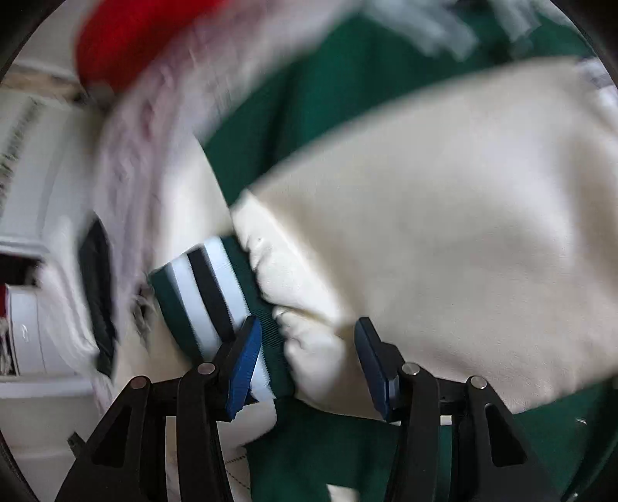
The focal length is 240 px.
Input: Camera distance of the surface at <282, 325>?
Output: about 12.2 cm
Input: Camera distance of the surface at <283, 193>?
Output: about 13.1 cm
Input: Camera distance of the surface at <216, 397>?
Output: about 6.8 cm
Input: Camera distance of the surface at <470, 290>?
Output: about 9.4 cm
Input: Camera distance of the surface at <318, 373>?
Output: about 12.0 cm
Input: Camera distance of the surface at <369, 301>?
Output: about 11.9 cm
